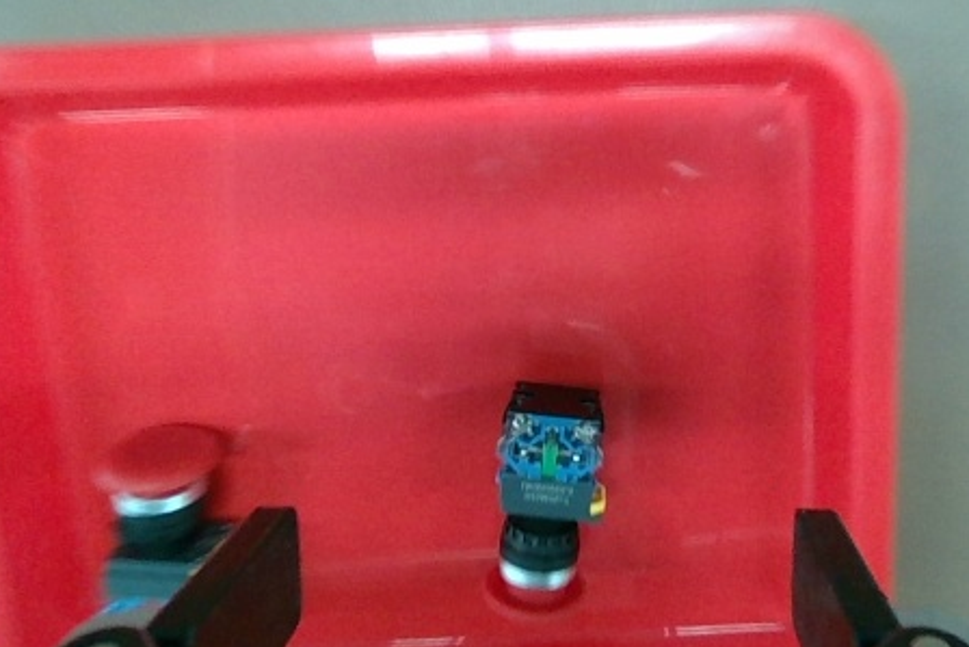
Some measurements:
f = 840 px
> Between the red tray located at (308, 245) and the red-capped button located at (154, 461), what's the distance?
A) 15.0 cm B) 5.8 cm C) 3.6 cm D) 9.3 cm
D
